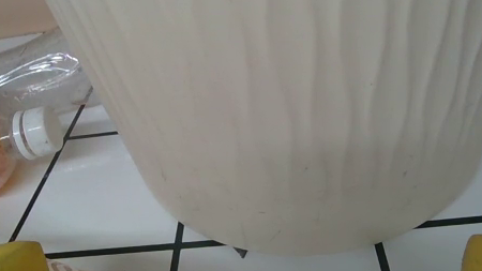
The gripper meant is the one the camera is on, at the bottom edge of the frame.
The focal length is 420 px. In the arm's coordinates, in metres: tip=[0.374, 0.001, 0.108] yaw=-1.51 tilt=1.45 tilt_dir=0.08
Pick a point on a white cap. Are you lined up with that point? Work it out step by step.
White cap: at (38, 133)
Spot straight below the gripper: below the picture
Gap right in the picture ≈ -0.133 m
Gap up in the picture ≈ 0.139 m
Picture right, in the arm's axes = (cos(yaw), sin(yaw)) = (cos(-1.51), sin(-1.51)) = (0.061, -0.998)
Picture up, in the arm's axes = (-sin(yaw), cos(yaw)) = (0.998, 0.061)
Move = gap right × picture right + gap up × picture up = -0.133 × (0.061, -0.998) + 0.139 × (0.998, 0.061) = (0.131, 0.141) m
New position = tip + move = (0.374, 0.001) + (0.131, 0.141) = (0.505, 0.142) m
Distance to move = √(0.131² + 0.141²) = 0.192 m
Lined up (within 0.02 m)? 0.192 ≥ 0.02, so no
